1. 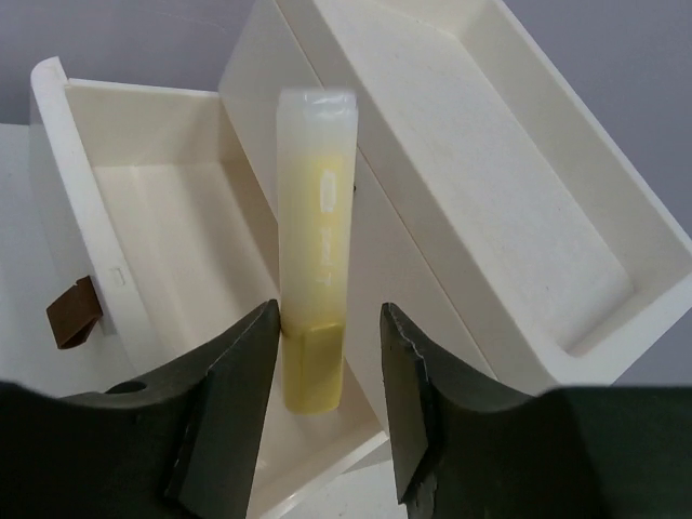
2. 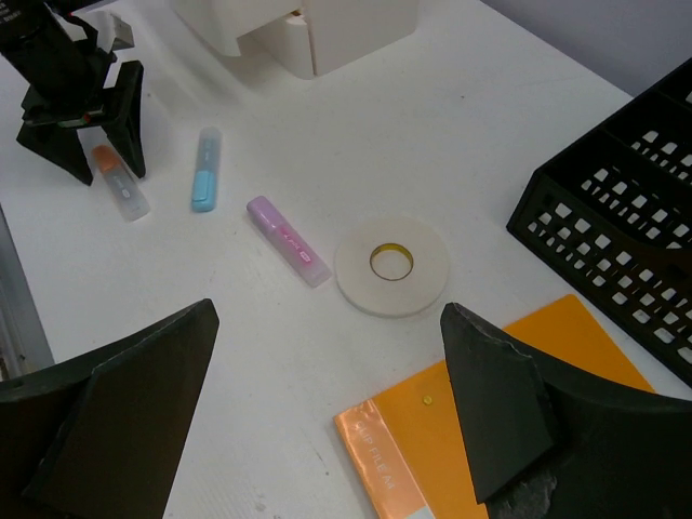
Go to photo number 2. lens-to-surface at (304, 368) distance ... 369 mm
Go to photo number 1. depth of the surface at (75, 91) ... 221 mm
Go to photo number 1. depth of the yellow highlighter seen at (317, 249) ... 134 mm
